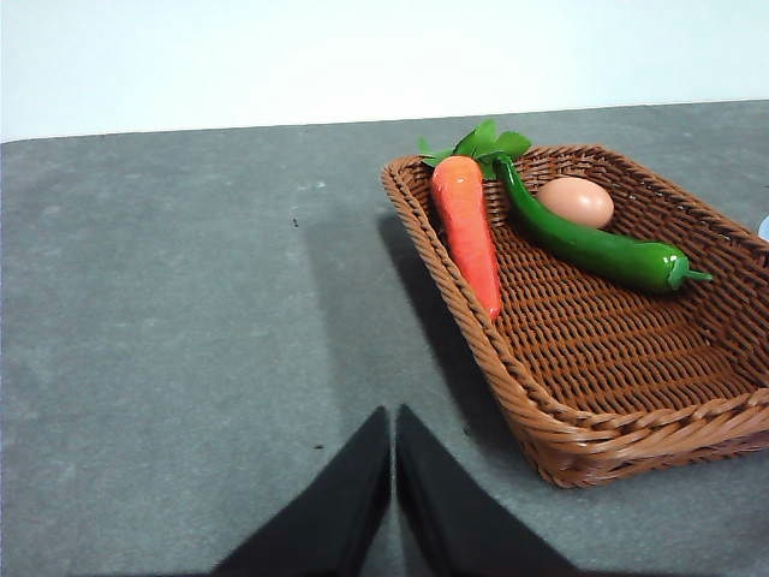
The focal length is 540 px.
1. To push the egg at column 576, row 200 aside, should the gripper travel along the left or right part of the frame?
right
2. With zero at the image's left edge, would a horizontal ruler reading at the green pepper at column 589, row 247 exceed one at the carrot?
yes
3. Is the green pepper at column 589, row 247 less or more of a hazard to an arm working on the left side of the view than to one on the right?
less
